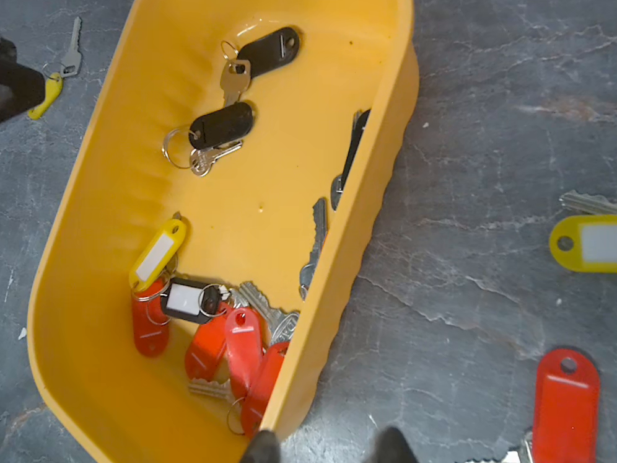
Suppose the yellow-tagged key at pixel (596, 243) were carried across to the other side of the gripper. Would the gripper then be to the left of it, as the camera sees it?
no

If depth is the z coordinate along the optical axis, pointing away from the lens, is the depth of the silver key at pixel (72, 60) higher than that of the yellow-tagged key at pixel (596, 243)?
yes

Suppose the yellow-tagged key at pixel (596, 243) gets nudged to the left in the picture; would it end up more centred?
yes

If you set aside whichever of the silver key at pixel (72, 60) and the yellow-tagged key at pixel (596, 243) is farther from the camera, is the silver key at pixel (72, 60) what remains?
no

